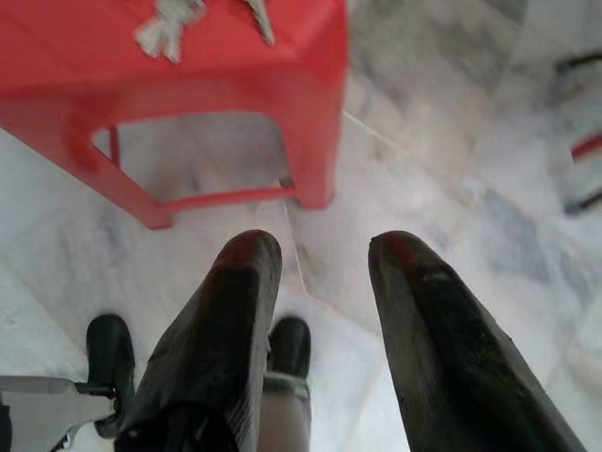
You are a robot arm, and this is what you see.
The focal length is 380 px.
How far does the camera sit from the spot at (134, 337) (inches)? 25.6 inches.
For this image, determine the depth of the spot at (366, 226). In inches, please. 26.8 inches.
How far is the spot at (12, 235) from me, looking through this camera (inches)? 25.9 inches.
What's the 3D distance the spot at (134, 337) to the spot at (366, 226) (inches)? 17.6 inches.
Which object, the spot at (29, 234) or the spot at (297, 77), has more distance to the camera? The spot at (29, 234).
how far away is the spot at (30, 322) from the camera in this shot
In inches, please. 25.5 inches.
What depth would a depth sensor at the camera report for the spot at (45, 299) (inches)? 25.6 inches.
